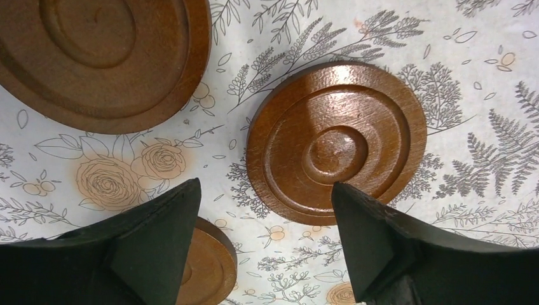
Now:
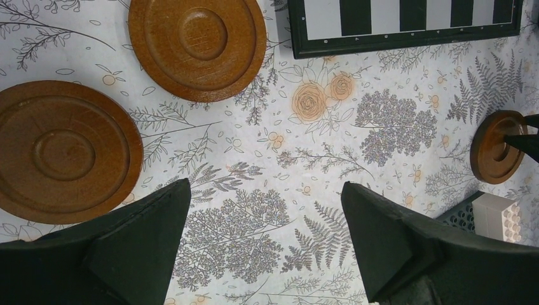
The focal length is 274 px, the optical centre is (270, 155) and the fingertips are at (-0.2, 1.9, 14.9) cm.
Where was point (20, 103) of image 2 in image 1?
out of view
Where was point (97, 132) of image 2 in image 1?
out of view
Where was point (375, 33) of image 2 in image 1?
out of view
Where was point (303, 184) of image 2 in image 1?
[502, 49]
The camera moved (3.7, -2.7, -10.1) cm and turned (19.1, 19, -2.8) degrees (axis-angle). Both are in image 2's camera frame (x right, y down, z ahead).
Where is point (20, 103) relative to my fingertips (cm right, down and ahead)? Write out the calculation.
Match in image 1: out of view, so can't triangulate
Depth ≈ 18.9 cm
Right of the camera ≈ -17.5 cm
Down from the camera ≈ -3.6 cm
From the fingertips = (right, down, depth) - fingertips = (-17.5, -3.6, 18.9) - (-0.2, 1.9, 14.9) = (-17.3, -5.5, 4.0) cm
Would closing now pinch that exact spot? no
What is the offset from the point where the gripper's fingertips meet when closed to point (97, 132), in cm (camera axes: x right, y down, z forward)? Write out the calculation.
Match in image 1: out of view, so can't triangulate
Depth ≈ 21.0 cm
Right of the camera = (x - centre x) × depth / focal length = (97 - 270) × 21.0 / 274 = -13.3 cm
Down from the camera = (y - centre y) × depth / focal length = (132 - 155) × 21.0 / 274 = -1.8 cm
From the fingertips = (right, down, depth) - fingertips = (-13.3, -1.8, 21.0) - (-0.2, 1.9, 14.9) = (-13.1, -3.7, 6.1) cm
Would closing now pinch that exact spot? no
